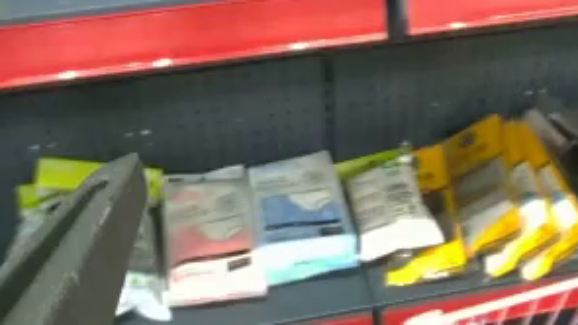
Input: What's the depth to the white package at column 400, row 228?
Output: 767 millimeters
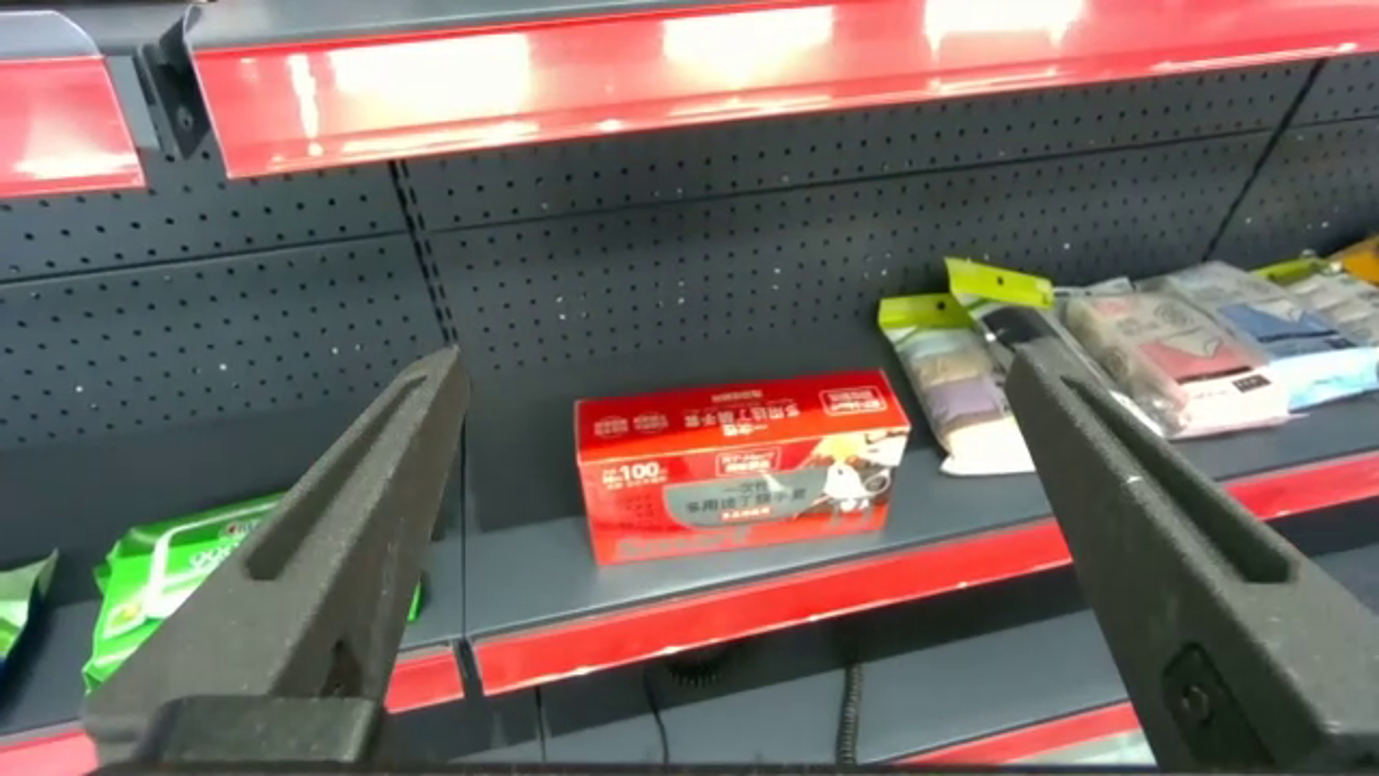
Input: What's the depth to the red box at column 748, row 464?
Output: 511 millimeters
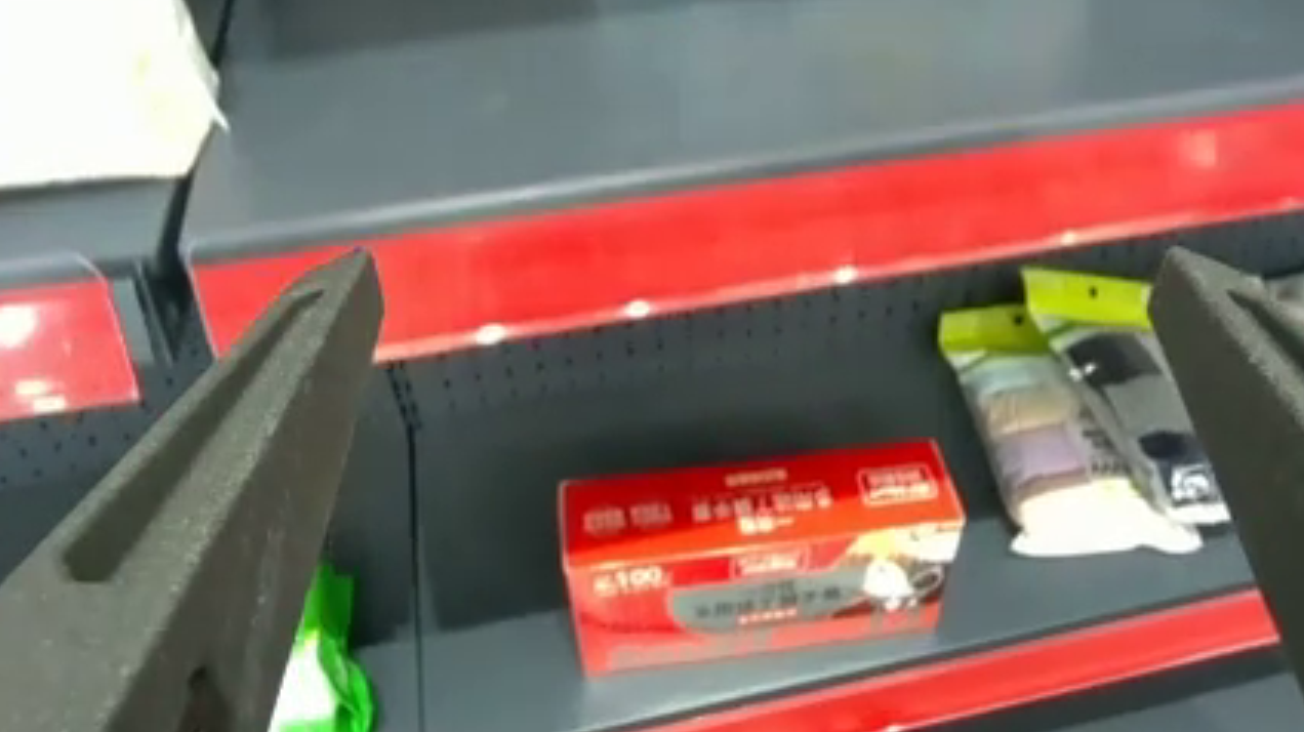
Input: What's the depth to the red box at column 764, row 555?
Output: 596 millimeters
